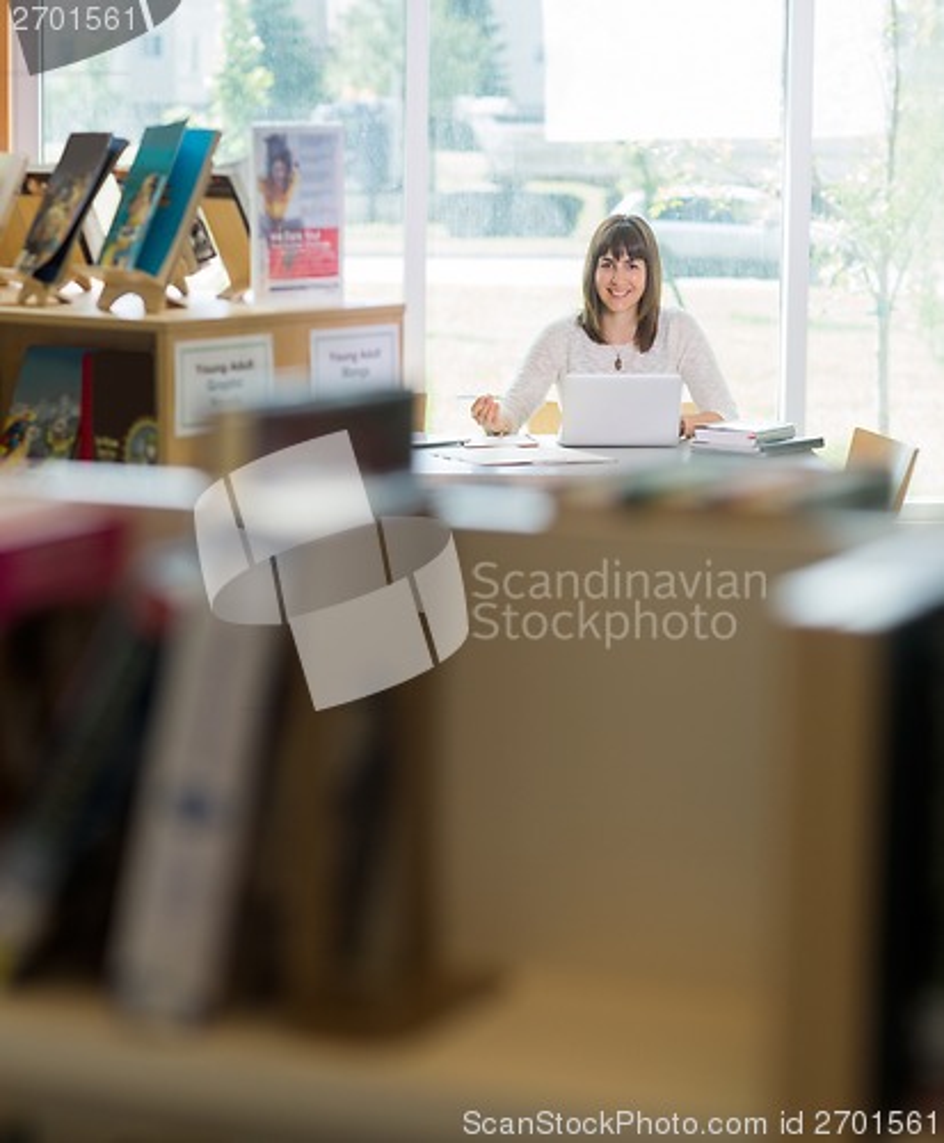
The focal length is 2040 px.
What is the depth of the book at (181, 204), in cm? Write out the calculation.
Endpoints: (207, 128), (150, 277)
Real span: about 29.3 cm
Span in the image = sqrt((207 - 150)^2 + (277 - 128)^2) = 160 px
Depth = focal length * real span / span in the image = 2040 * 29.3 / 160 = 373.6 cm
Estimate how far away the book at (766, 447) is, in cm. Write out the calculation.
Endpoints: (692, 448), (824, 445)
Real span: about 32.7 cm
Span in the image = sqrt((824 - 692)^2 + (448 - 445)^2) = 132 px
Depth = focal length * real span / span in the image = 2040 * 32.7 / 132 = 505.4 cm
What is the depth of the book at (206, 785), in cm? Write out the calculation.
Endpoints: (224, 620), (161, 1018)
Real span: about 24.1 cm
Span in the image = sqrt((224 - 161)^2 + (1018 - 620)^2) = 403 px
Depth = focal length * real span / span in the image = 2040 * 24.1 / 403 = 122.0 cm
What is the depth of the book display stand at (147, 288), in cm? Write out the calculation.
Endpoints: (100, 290), (187, 295)
Real span: about 15.9 cm
Span in the image = sqrt((187 - 100)^2 + (295 - 290)^2) = 87 px
Depth = focal length * real span / span in the image = 2040 * 15.9 / 87 = 372.8 cm
